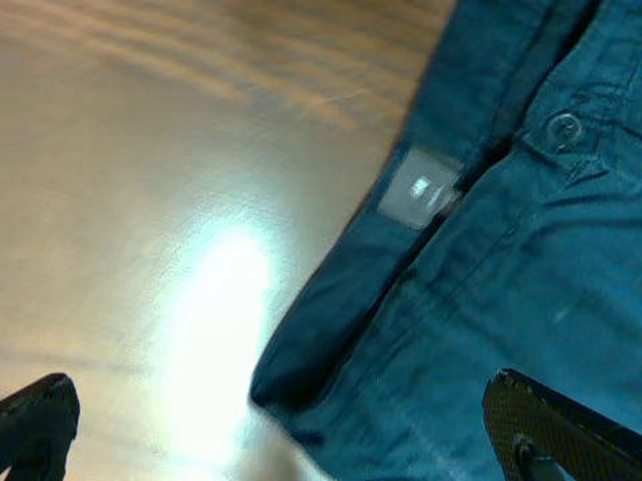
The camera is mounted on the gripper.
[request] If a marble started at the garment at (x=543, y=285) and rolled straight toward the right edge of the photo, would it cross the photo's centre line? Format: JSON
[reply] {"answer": "no"}
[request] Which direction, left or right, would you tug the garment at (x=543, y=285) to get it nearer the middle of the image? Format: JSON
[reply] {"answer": "left"}
